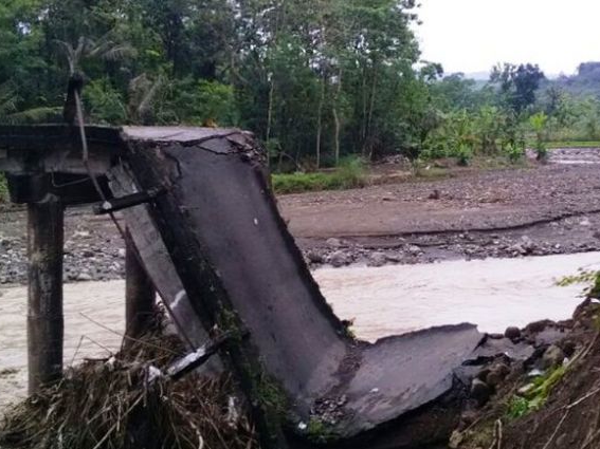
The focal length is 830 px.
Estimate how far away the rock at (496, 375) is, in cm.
517.6
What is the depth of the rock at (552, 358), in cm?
507.0
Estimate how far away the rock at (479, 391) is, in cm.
512.9
